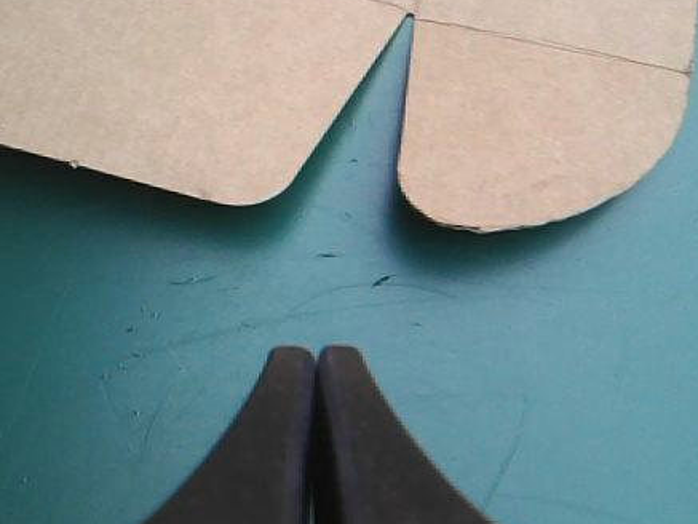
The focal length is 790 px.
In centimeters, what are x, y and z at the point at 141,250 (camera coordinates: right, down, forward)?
(-6.6, -0.4, 24.7)

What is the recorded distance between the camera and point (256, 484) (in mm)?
83

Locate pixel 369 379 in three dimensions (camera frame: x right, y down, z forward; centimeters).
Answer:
(0.3, 1.6, 10.8)

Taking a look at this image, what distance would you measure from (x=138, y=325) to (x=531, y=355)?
0.391ft

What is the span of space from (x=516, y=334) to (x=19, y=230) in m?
0.158

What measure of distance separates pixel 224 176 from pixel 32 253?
0.065 metres

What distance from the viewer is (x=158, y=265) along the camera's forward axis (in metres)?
0.246

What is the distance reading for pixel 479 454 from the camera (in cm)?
23.5

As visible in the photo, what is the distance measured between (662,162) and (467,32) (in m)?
0.078

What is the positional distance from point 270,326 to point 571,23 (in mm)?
150

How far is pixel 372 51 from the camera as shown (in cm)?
26.9

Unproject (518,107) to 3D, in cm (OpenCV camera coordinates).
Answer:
(5.7, -5.2, 26.7)

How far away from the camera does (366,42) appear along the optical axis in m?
0.270

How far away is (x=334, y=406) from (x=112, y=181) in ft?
0.579

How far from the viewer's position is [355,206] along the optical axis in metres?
0.255

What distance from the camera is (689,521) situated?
23.4cm

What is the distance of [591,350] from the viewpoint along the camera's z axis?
0.247 meters

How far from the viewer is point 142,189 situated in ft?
0.829
